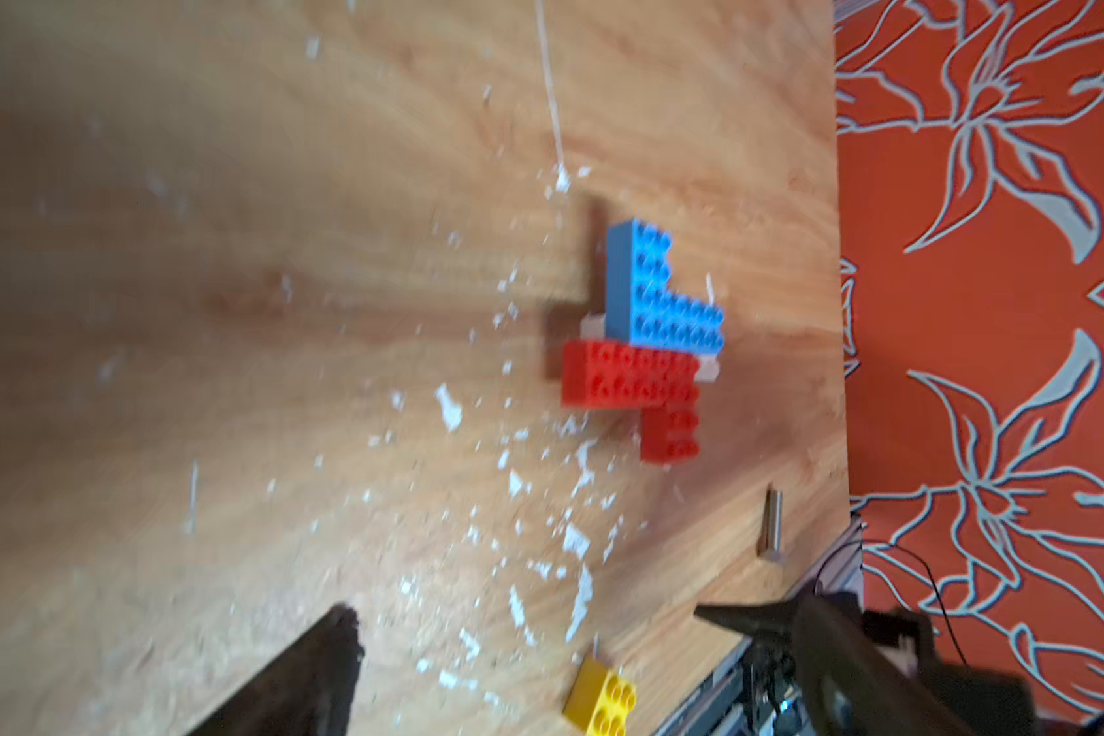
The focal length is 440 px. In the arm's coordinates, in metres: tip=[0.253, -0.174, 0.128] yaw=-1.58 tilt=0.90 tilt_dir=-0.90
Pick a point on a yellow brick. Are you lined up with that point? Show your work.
Yellow brick: at (600, 703)
Going straight down, the gripper lands at: (367, 524)
Offset right in the picture ≈ 0.118 m
Offset up in the picture ≈ -0.107 m
Picture right, in the arm's axes = (cos(yaw), sin(yaw)) = (cos(-1.58), sin(-1.58)) = (-0.009, -1.000)
Picture up, in the arm's axes = (-sin(yaw), cos(yaw)) = (1.000, -0.009)
Move = offset right × picture right + offset up × picture up = 0.118 × (-0.009, -1.000) + (-0.107) × (1.000, -0.009) = (-0.108, -0.117) m
New position = tip + move = (0.253, -0.174) + (-0.108, -0.117) = (0.145, -0.291) m
Distance to move = √((-0.108)² + (-0.117)²) = 0.159 m
Lined up (within 0.02 m)? 0.159 ≥ 0.02, so no
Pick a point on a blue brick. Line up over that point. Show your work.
Blue brick: at (652, 317)
Going straight down, the gripper lands at: (367, 524)
Offset right in the picture ≈ 0.136 m
Offset up in the picture ≈ 0.089 m
Picture right, in the arm's axes = (cos(yaw), sin(yaw)) = (cos(-1.58), sin(-1.58)) = (-0.009, -1.000)
Picture up, in the arm's axes = (-sin(yaw), cos(yaw)) = (1.000, -0.009)
Move = offset right × picture right + offset up × picture up = 0.136 × (-0.009, -1.000) + 0.089 × (1.000, -0.009) = (0.088, -0.137) m
New position = tip + move = (0.253, -0.174) + (0.088, -0.137) = (0.341, -0.311) m
Distance to move = √(0.088² + (-0.137)²) = 0.163 m
Already lined up (within 0.02 m)? 0.163 ≥ 0.02, so no
